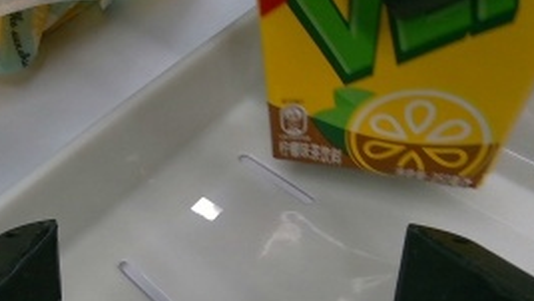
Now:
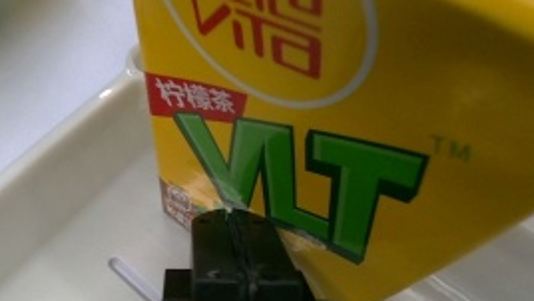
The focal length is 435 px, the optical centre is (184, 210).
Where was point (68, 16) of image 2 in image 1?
[186, 0]
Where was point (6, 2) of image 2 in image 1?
out of view
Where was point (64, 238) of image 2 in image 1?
[202, 143]
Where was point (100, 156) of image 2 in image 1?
[235, 74]
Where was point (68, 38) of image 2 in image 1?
[188, 14]
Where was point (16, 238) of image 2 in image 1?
[172, 130]
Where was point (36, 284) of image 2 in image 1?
[182, 174]
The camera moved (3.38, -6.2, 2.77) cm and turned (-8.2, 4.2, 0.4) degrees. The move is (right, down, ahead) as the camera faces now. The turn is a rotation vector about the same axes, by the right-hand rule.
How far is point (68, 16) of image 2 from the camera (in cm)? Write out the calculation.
In image 1: (186, 0)
Lens distortion: small
Without the rotation = (186, 0) rotated by (8.2, -4.2, -0.4) degrees = (151, -84)
Shift in y = -84 − 16 = -100 px
Pixels from centre = -84 − 210 = -294 px
Depth = (focal length × move down − pixels from centre × move ahead) / shift = (435 × (-6.2) − (-294) × 2.77) / (-100) = (-2697 − (-814.38)) / (-100) = -1882.62 / (-100) = 18.8 cm
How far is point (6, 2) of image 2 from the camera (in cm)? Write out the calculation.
In image 1: out of view, so can't triangulate
Depth by eye ≈ 19.2 cm
